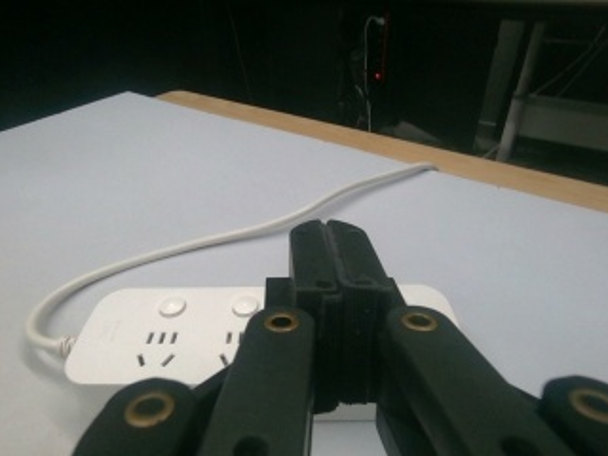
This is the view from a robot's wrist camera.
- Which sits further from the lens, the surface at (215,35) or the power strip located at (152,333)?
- The surface at (215,35).
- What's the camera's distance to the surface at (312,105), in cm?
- 174.5 centimeters.
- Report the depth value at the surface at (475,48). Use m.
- 1.779 meters.
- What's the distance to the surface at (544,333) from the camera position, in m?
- 0.263 meters.
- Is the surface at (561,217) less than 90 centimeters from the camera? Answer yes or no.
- Yes.
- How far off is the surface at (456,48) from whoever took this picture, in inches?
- 72.2 inches.
